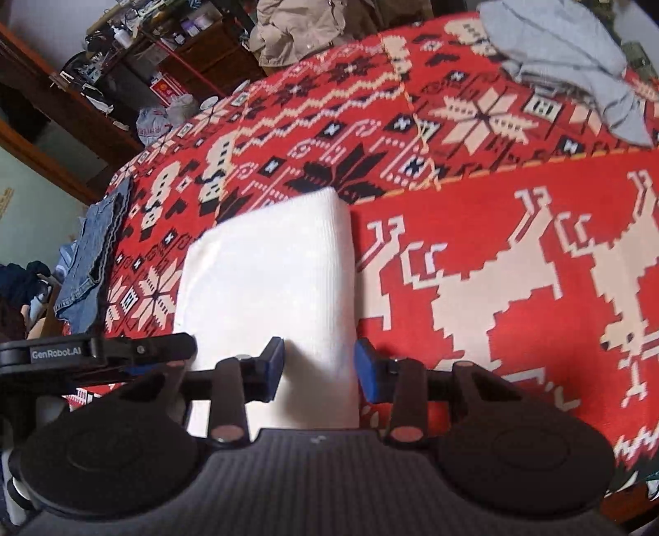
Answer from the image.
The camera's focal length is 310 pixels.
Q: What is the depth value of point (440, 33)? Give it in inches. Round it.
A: 12
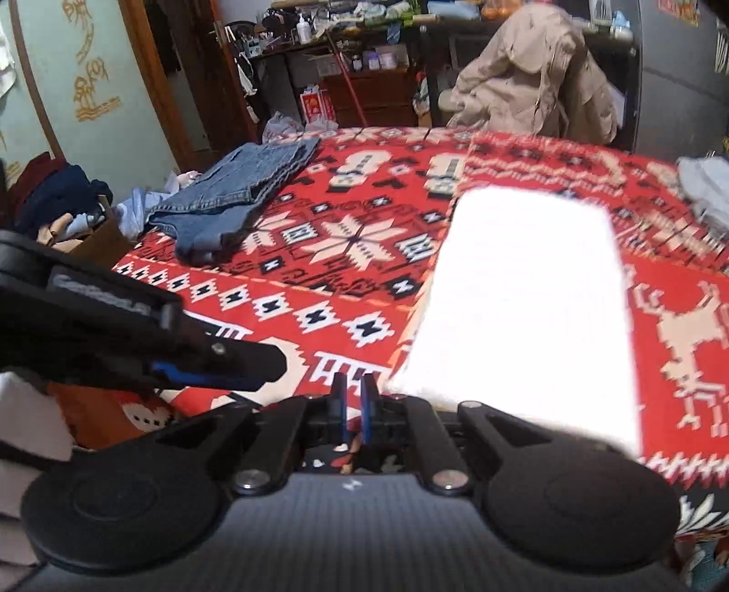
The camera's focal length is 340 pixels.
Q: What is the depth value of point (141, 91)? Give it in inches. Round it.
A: 50
